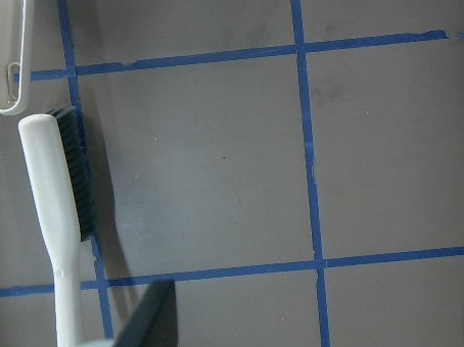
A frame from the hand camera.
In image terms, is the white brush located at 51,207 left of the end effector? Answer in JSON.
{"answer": true}

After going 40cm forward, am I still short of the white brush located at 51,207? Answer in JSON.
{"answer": false}

